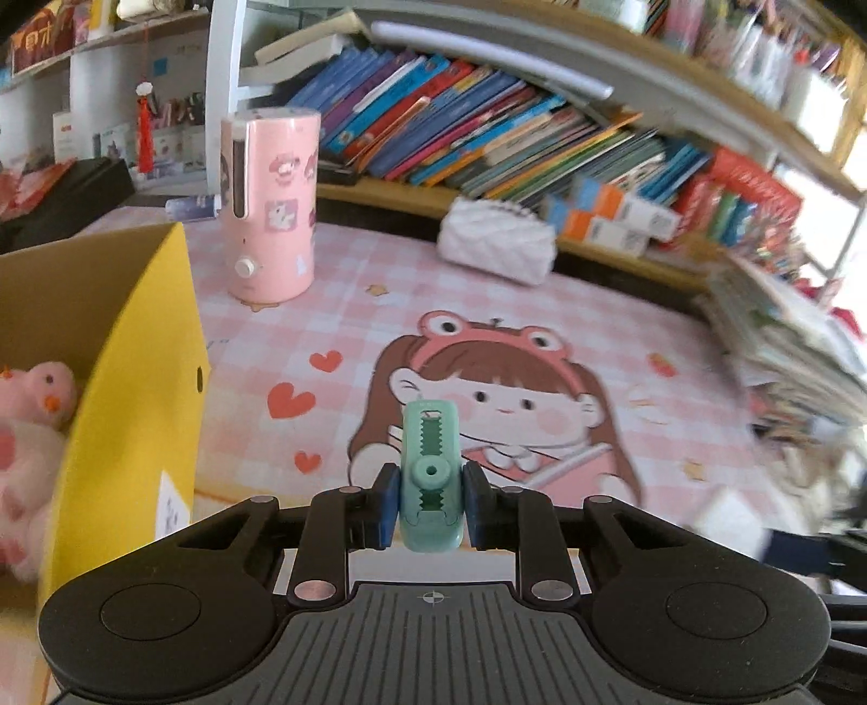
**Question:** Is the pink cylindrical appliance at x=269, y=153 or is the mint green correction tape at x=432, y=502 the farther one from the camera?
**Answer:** That's the pink cylindrical appliance.

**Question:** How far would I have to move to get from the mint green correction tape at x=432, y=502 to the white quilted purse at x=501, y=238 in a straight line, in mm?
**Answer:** Straight line: 337 mm.

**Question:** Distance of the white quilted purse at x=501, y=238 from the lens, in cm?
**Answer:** About 40.0 cm.

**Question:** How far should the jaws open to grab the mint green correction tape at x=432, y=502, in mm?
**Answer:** Around 19 mm, I'd say.

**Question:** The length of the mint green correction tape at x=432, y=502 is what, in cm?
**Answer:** I make the mint green correction tape at x=432, y=502 about 5.3 cm.

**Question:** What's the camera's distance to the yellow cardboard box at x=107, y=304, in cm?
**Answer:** It's about 19.7 cm away.

